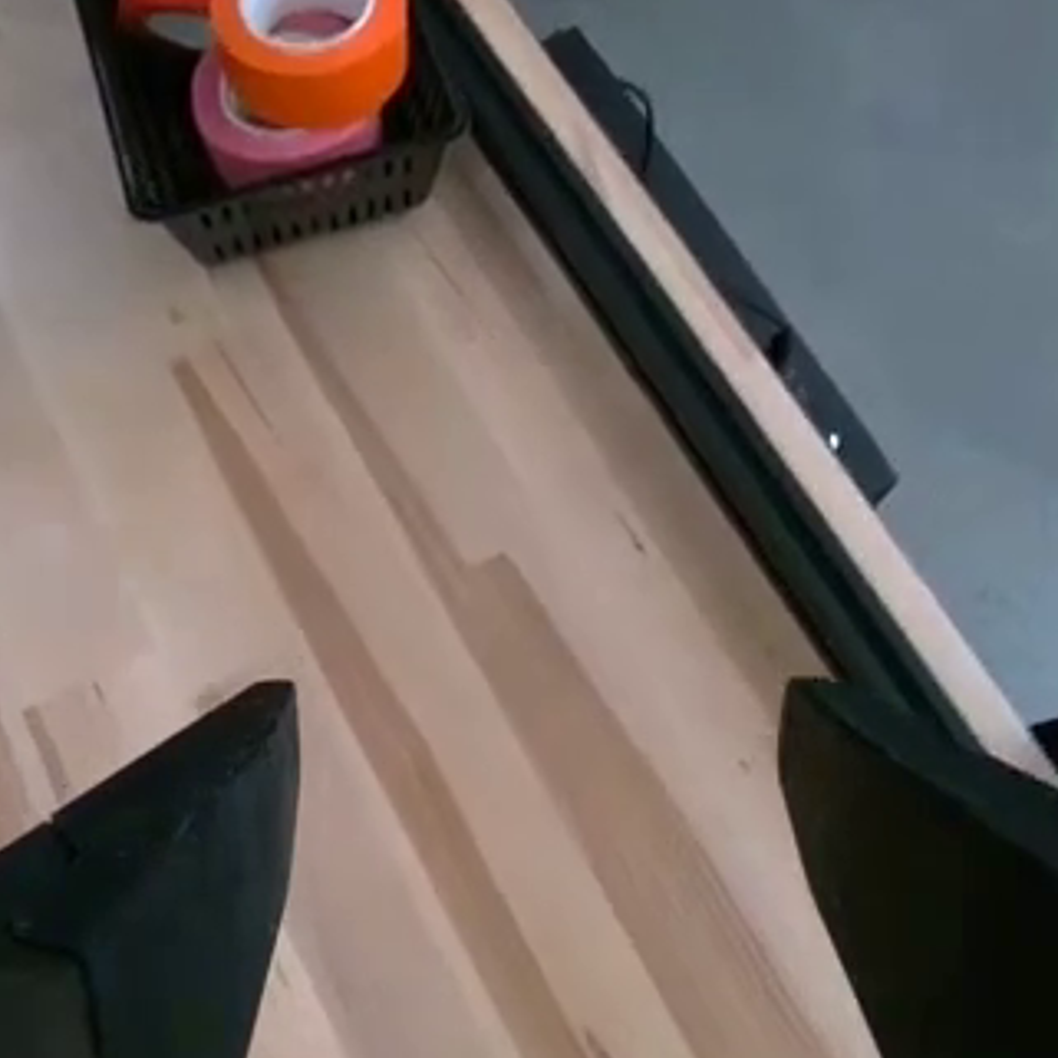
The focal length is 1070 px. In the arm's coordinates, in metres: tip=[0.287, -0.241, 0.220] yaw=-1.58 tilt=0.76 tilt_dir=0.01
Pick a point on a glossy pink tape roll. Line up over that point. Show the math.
Glossy pink tape roll: at (255, 153)
Where the gripper would land: (501, 894)
Error right in the picture ≈ -0.078 m
Error up in the picture ≈ 0.222 m
Picture right, in the arm's axes = (cos(yaw), sin(yaw)) = (cos(-1.58), sin(-1.58)) = (-0.009, -1.000)
Picture up, in the arm's axes = (-sin(yaw), cos(yaw)) = (1.000, -0.009)
Move = error right × picture right + error up × picture up = -0.078 × (-0.009, -1.000) + 0.222 × (1.000, -0.009) = (0.223, 0.076) m
New position = tip + move = (0.287, -0.241) + (0.223, 0.076) = (0.510, -0.165) m
Distance to move = √(0.223² + 0.076²) = 0.236 m
Lined up already (within 0.02 m)? 0.236 ≥ 0.02, so no
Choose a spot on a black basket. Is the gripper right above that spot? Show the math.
Black basket: at (225, 222)
Where the gripper would land: (501, 894)
Error right in the picture ≈ -0.091 m
Error up in the picture ≈ 0.209 m
Picture right, in the arm's axes = (cos(yaw), sin(yaw)) = (cos(-1.58), sin(-1.58)) = (-0.009, -1.000)
Picture up, in the arm's axes = (-sin(yaw), cos(yaw)) = (1.000, -0.009)
Move = error right × picture right + error up × picture up = -0.091 × (-0.009, -1.000) + 0.209 × (1.000, -0.009) = (0.210, 0.089) m
New position = tip + move = (0.287, -0.241) + (0.210, 0.089) = (0.497, -0.152) m
Distance to move = √(0.210² + 0.089²) = 0.228 m
Lined up (within 0.02 m)? 0.228 ≥ 0.02, so no
